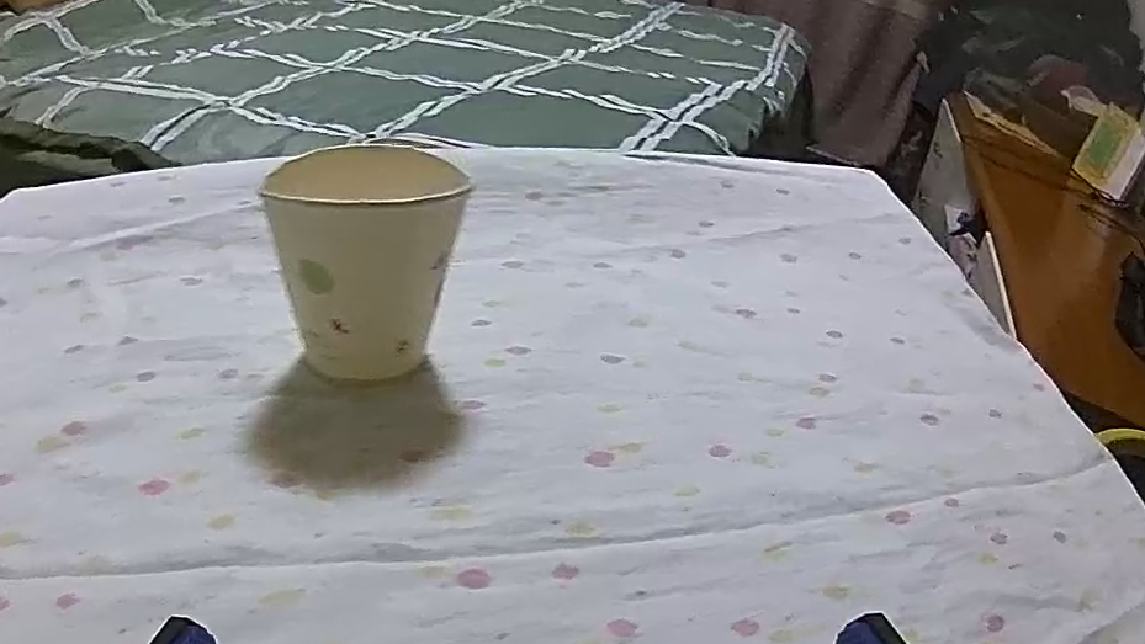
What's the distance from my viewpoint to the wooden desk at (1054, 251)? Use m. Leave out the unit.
1.000
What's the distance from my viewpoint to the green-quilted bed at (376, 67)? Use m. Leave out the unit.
1.320
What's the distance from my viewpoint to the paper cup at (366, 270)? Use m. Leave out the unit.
0.281
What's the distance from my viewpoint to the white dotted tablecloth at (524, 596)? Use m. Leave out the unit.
0.243
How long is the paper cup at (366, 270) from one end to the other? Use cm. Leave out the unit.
10.3
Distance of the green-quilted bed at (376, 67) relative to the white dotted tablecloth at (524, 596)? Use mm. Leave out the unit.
1329
